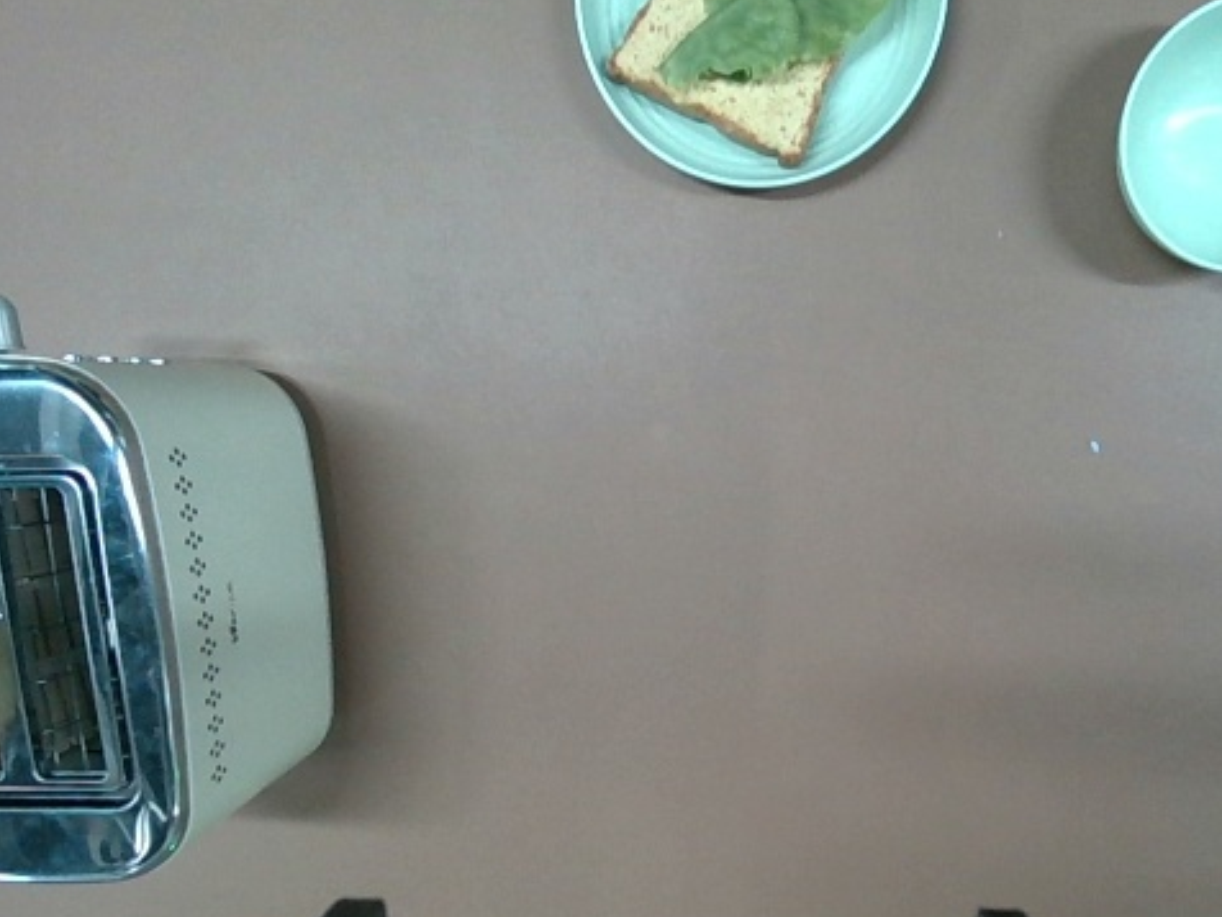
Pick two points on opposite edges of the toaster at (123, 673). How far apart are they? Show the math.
Physical span ~ 25.1 cm
Endpoints: (123, 358), (123, 877)
Span in the image = 877 - 358 = 519 px
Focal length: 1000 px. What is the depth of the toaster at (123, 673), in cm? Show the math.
Distance from the camera = focal length * physical span / span in the image = 1000 * 25.1 / 519 = 48.4 cm
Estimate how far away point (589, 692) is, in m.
0.633
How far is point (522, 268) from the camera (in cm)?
58.6
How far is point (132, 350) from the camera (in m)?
0.607
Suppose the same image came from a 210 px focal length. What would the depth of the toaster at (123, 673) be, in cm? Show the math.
Distance from the camera = focal length * physical span / span in the image = 210 * 25.1 / 519 = 10.2 cm
